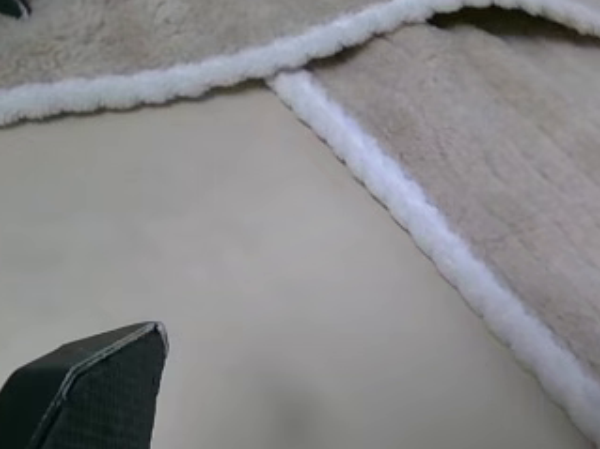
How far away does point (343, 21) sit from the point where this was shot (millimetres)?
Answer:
About 233 mm.
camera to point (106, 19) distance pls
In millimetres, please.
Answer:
About 227 mm.
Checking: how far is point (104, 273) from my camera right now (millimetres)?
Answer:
About 169 mm.
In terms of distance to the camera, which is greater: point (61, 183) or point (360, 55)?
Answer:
Point (360, 55).
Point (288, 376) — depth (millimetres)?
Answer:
About 154 mm.
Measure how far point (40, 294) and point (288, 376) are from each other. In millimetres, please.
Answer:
About 57 mm.
